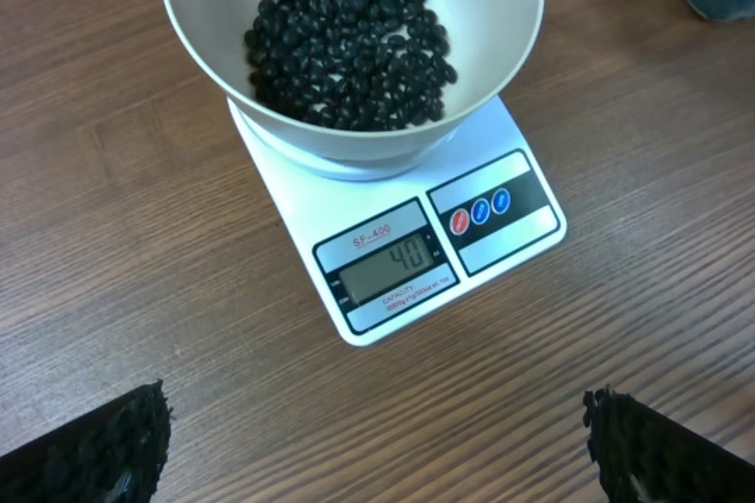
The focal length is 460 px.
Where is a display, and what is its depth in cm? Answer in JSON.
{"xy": [383, 270], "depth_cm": 25.2}
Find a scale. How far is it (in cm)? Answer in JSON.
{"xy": [406, 238], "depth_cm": 25.6}
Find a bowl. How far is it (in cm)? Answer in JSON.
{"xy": [492, 27], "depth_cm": 23.5}
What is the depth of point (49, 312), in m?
0.246
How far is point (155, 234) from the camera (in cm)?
26.2
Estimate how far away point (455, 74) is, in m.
0.257
